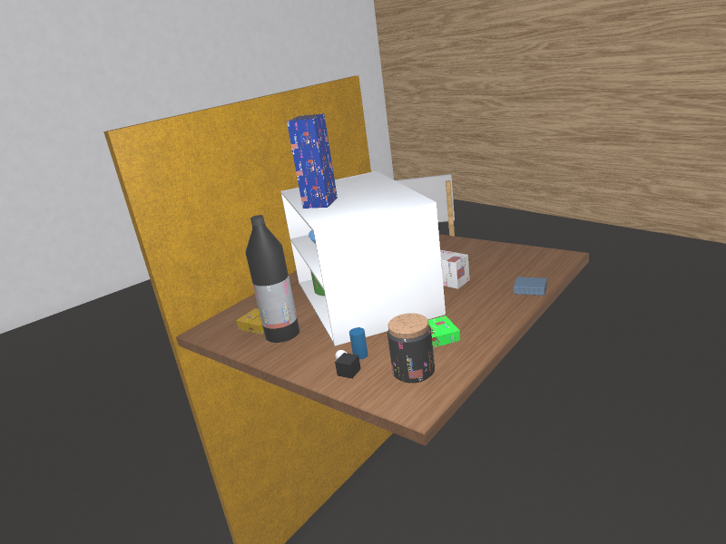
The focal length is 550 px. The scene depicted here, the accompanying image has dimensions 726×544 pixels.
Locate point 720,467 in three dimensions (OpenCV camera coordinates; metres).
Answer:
(1.285, 0.704, 1.970)

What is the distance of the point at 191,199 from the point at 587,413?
1839mm

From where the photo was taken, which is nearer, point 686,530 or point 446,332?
point 446,332

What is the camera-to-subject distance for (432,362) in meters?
1.12

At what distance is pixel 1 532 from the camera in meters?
2.15

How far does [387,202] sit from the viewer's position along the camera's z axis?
1.30 metres

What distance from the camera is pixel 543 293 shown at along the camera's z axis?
1384 mm

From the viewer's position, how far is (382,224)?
122.7 centimetres

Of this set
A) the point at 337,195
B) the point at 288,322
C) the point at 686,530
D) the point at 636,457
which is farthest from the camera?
the point at 636,457

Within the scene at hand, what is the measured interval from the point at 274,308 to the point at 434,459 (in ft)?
3.99

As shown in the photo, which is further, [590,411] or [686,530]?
[590,411]

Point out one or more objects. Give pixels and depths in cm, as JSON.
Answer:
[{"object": "block", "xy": [348, 365], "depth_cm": 114.9}, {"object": "bottle", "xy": [271, 283], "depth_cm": 128.5}, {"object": "box", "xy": [530, 286], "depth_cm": 139.7}]

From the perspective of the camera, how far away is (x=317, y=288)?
60.60 inches

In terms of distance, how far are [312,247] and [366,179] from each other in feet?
0.80

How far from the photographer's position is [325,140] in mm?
1320

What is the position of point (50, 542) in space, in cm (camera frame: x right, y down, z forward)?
(-118.1, 102.3, 206.7)

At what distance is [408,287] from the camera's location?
130.4 cm

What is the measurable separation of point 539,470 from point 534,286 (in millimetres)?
1011
